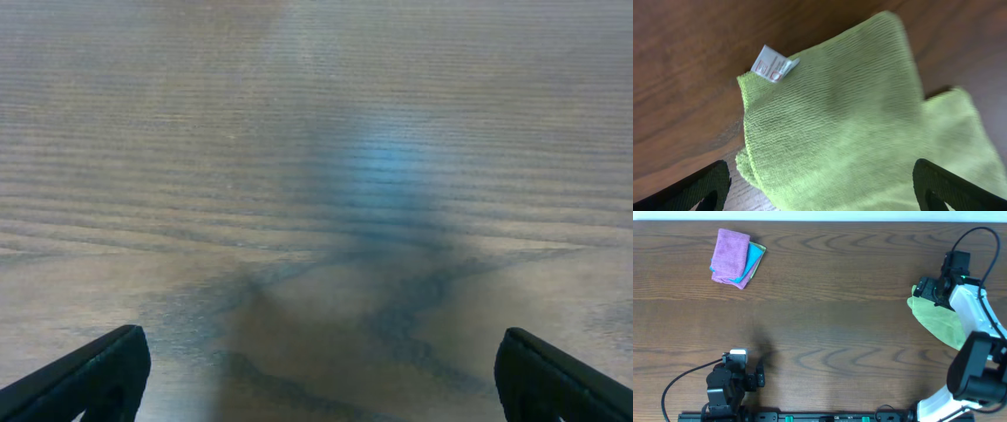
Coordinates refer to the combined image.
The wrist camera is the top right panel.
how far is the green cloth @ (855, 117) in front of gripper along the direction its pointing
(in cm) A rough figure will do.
6 cm

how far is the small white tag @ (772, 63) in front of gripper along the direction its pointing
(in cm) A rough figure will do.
7 cm

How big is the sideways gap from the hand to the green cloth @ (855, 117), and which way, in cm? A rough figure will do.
right by 3 cm

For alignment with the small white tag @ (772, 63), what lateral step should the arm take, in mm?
left by 34 mm

